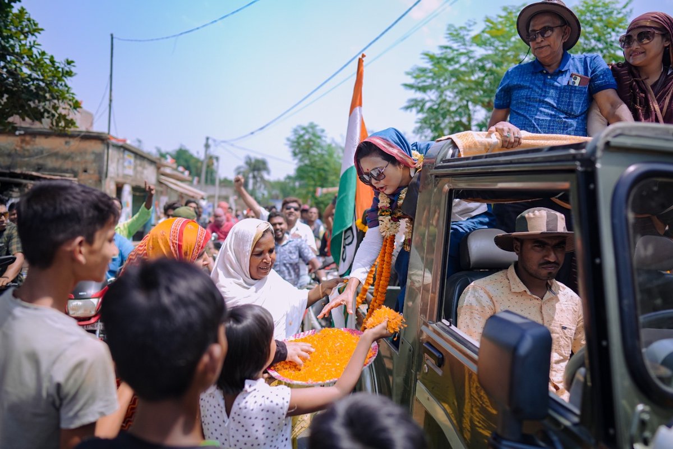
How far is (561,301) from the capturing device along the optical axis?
2.57m

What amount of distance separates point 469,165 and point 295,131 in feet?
95.4

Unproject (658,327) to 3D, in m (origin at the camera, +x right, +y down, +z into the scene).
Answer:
(1.15, 0.37, 1.60)

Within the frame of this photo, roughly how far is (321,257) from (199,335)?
28.6ft

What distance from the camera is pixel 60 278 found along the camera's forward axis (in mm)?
1397

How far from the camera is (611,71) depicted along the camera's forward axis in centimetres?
290

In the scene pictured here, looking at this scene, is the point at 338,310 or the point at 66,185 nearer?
the point at 66,185

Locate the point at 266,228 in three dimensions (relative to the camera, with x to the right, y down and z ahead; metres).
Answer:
(-0.46, 0.03, 2.93)

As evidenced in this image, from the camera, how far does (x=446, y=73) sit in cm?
1147

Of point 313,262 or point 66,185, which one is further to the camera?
point 313,262

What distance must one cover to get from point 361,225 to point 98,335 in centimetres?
244

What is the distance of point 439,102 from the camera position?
11.7 meters

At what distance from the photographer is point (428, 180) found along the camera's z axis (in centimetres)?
220

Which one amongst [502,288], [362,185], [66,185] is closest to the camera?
[66,185]

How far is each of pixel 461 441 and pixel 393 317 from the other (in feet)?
2.22

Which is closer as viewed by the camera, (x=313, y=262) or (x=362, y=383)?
(x=362, y=383)

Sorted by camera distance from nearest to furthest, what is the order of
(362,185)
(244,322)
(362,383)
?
(244,322), (362,383), (362,185)

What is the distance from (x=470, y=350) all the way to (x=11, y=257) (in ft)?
14.1

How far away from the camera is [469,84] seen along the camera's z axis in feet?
37.0

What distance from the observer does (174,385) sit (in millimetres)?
1144

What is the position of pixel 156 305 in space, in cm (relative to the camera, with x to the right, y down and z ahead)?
(-46, 21, 114)

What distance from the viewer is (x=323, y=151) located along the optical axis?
29.7 m

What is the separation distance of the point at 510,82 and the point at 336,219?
237 centimetres
